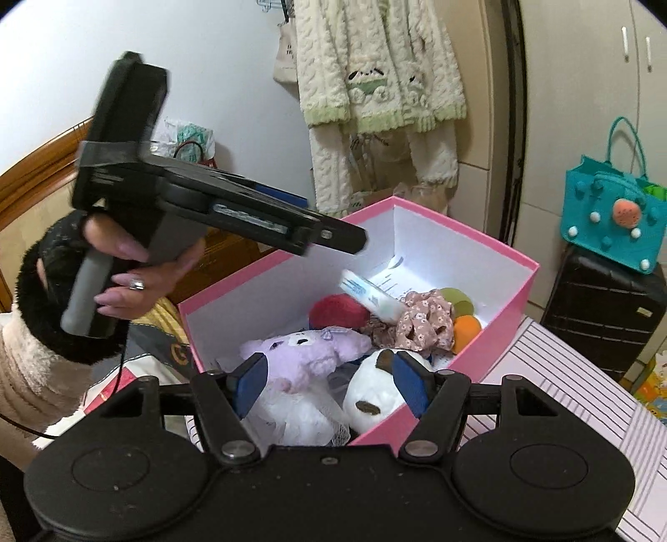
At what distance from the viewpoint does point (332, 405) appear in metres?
0.24

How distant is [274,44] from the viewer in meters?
1.02

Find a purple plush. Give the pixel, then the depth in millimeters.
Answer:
(309, 355), 227 millimeters

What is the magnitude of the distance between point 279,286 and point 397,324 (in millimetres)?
132

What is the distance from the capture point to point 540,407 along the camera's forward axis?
70mm

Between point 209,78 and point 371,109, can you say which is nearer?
point 371,109

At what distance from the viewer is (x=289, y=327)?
1.204 ft

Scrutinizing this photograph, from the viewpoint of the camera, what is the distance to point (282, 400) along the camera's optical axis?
0.24 metres

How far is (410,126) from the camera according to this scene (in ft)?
2.77

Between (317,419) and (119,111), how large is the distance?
0.25 m

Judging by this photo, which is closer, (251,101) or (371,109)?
(371,109)

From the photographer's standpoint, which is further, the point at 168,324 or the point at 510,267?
the point at 168,324

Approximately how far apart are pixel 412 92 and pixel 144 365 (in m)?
1.05

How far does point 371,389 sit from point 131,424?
18.6 cm

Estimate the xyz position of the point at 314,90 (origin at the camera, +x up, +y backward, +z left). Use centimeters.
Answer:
(50.7, -68.2, 3.6)

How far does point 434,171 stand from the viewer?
41.35 inches

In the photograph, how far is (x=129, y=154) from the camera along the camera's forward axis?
12.2 cm

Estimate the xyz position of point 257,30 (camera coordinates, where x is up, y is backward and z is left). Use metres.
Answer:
(1.086, -0.945, 0.301)
